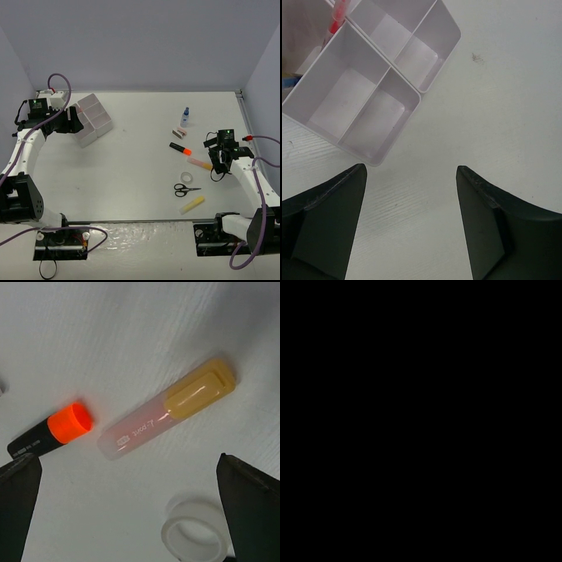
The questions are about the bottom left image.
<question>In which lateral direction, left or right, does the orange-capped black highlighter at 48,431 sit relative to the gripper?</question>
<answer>Looks like left.</answer>
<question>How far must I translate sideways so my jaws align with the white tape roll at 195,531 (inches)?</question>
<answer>It's 2.2 inches to the right.</answer>
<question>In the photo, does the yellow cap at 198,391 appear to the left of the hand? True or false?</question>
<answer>false</answer>
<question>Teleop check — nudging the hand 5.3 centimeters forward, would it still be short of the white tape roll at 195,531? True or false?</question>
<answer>false</answer>
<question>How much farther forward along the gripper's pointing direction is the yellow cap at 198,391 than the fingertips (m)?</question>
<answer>Around 0.063 meters to go.</answer>
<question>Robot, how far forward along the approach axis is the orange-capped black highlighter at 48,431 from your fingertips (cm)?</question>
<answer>Looks like 8.8 centimeters.</answer>
